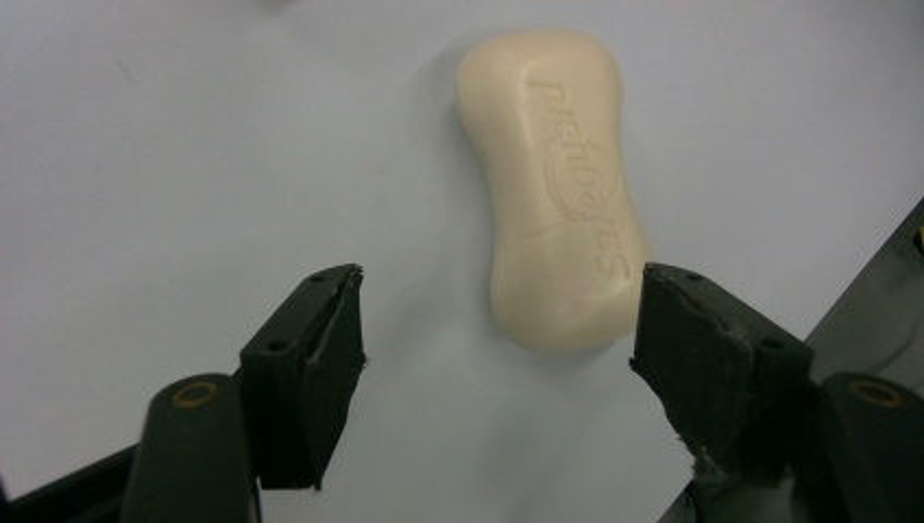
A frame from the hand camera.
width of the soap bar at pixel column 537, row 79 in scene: 3.8 cm
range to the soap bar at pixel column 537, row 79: 13.4 cm
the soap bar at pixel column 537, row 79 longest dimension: 9.2 cm
